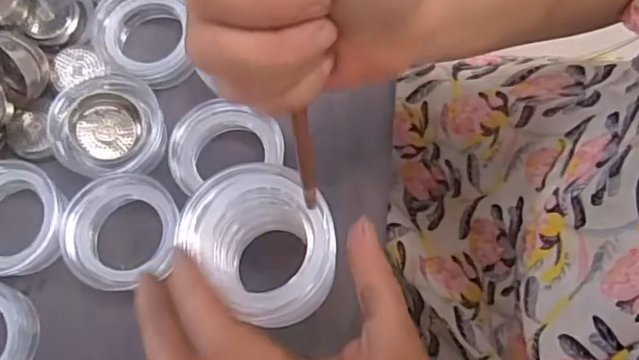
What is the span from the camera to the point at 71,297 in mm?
355

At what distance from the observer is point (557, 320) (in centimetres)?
30.9

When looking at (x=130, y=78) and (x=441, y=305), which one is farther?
(x=441, y=305)

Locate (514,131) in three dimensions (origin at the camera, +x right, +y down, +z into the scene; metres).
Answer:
(0.150, -0.037, 0.439)

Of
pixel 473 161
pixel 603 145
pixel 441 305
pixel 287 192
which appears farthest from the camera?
pixel 473 161

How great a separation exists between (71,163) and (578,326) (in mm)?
306

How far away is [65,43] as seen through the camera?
392mm

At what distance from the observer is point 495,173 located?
0.443m

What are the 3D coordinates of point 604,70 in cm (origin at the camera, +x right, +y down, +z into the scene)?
(21.2, -8.1, 42.4)

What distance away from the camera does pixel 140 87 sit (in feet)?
1.219

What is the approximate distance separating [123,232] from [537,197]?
0.276m

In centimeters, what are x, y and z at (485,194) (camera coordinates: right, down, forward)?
(13.0, 1.1, 44.6)

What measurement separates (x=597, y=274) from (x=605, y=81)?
0.178 meters

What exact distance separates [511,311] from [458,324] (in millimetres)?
42

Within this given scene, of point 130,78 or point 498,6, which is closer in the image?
point 498,6

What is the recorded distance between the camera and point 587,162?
12.78 inches

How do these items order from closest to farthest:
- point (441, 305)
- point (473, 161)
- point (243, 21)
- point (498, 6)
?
point (243, 21) → point (498, 6) → point (441, 305) → point (473, 161)

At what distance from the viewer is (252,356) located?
0.206m

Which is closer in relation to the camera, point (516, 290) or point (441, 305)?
point (516, 290)

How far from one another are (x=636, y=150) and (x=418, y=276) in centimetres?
20.4

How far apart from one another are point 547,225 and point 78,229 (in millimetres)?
278

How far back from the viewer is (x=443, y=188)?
0.483 meters

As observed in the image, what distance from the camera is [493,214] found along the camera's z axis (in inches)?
16.82
